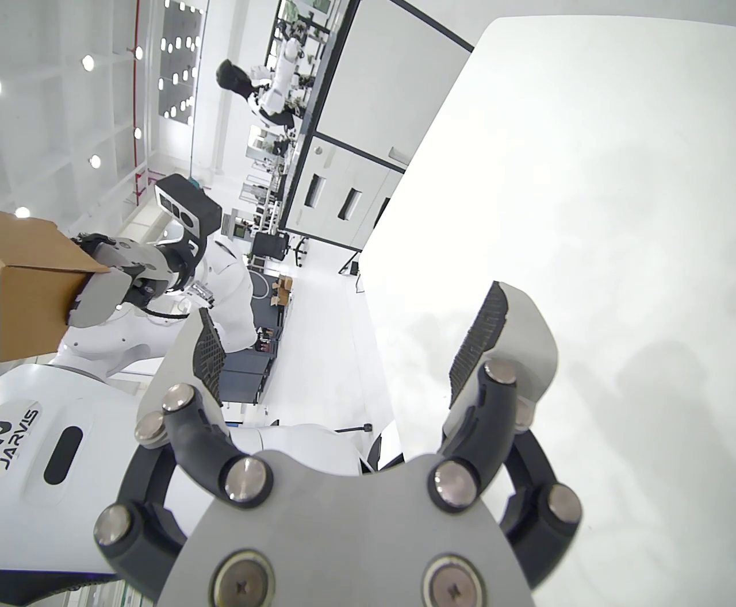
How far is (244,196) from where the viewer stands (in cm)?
596.8

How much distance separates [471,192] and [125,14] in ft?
22.49

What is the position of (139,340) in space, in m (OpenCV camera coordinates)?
(-0.409, 0.089, 0.498)

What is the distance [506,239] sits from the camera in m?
0.36

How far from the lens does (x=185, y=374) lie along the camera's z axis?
0.285 ft

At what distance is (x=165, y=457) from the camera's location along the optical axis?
0.239ft

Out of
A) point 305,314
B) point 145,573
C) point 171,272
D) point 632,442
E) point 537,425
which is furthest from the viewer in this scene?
point 305,314

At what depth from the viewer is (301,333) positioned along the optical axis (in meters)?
3.60

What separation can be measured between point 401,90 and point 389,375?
2.463 ft

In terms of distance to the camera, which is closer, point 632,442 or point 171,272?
point 632,442

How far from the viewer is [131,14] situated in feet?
13.19

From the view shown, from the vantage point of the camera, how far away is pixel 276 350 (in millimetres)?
4445

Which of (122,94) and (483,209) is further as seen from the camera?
(122,94)

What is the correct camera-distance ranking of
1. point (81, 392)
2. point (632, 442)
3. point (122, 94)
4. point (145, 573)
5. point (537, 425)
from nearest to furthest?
point (145, 573), point (632, 442), point (537, 425), point (81, 392), point (122, 94)

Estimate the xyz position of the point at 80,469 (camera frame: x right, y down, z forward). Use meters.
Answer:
(-0.343, 0.219, 0.307)

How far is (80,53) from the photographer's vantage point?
3.48 metres

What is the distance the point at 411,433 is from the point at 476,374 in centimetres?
42.0

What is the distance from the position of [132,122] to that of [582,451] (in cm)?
742.6

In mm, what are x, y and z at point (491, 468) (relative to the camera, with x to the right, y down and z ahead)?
(30, 40, 61)

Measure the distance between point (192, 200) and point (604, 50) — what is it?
487 millimetres

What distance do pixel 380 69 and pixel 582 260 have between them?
726 millimetres

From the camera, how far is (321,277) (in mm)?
3362

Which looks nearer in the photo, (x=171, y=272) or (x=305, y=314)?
(x=171, y=272)
